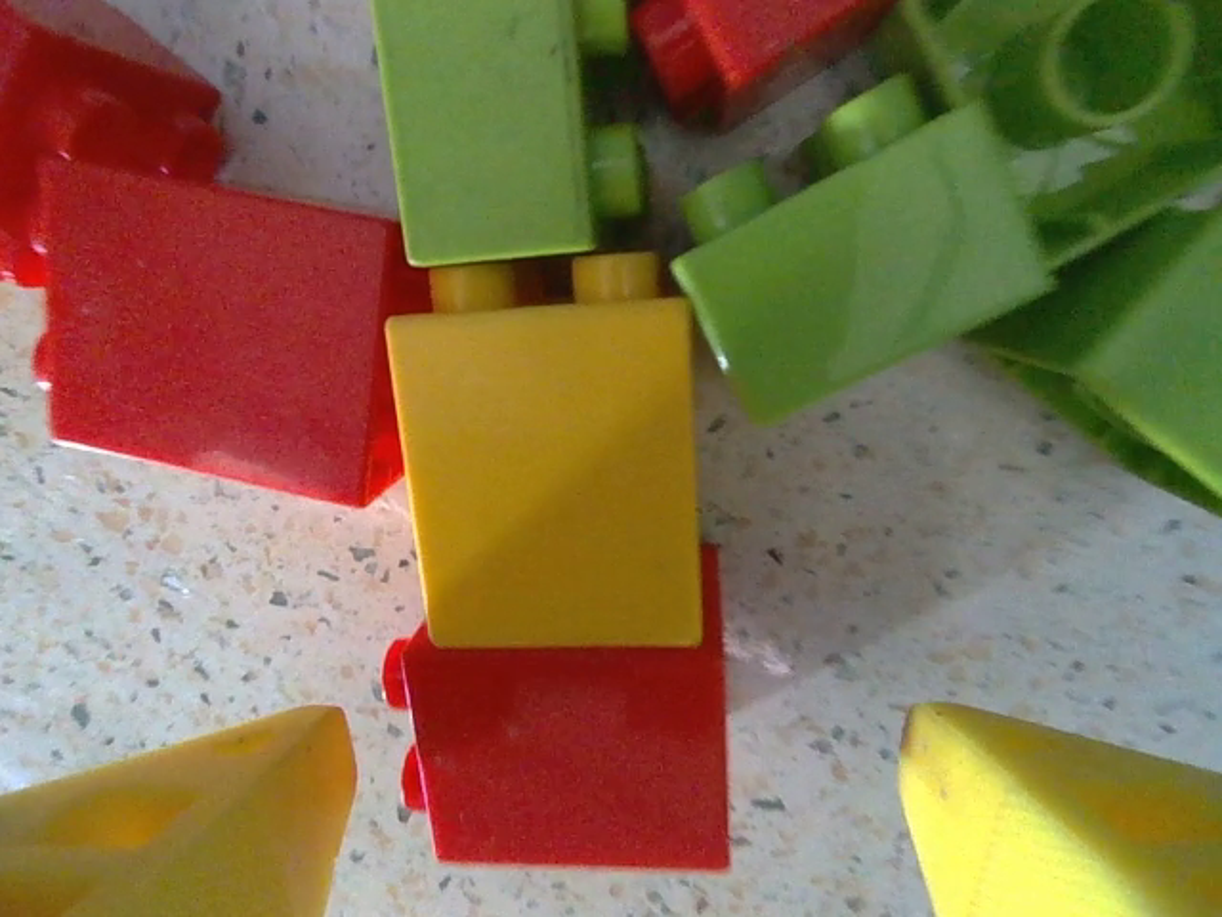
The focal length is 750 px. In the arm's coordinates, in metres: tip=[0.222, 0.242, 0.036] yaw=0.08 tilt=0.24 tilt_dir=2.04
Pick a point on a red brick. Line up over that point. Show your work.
Red brick: at (575, 755)
Where the gripper would land: (624, 743)
Offset right in the image ≈ -0.006 m
Offset up in the image ≈ 0.001 m
Image right, in the arm's axes = (cos(yaw), sin(yaw)) = (cos(0.08), sin(0.08)) = (0.997, 0.080)
Image up, in the arm's axes = (-sin(yaw), cos(yaw)) = (-0.080, 0.997)
Move = offset right × image right + offset up × image up = -0.006 × (0.997, 0.080) + 0.001 × (-0.080, 0.997) = (-0.006, 0.001) m
New position = tip + move = (0.222, 0.242) + (-0.006, 0.001) = (0.216, 0.243) m
Distance to move = √((-0.006)² + 0.001²) = 0.006 m
Lined up before moving (within 0.02 m)? 0.006 < 0.02, so yes
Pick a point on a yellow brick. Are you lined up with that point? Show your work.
Yellow brick: at (556, 469)
Where the gripper would land: (624, 743)
Offset right in the image ≈ -0.006 m
Offset up in the image ≈ 0.037 m
Image right, in the arm's axes = (cos(yaw), sin(yaw)) = (cos(0.08), sin(0.08)) = (0.997, 0.080)
Image up, in the arm's axes = (-sin(yaw), cos(yaw)) = (-0.080, 0.997)
Move = offset right × image right + offset up × image up = -0.006 × (0.997, 0.080) + 0.037 × (-0.080, 0.997) = (-0.009, 0.036) m
New position = tip + move = (0.222, 0.242) + (-0.009, 0.036) = (0.213, 0.278) m
Distance to move = √((-0.009)² + 0.036²) = 0.037 m
Lined up (within 0.02 m)? 0.037 ≥ 0.02, so no
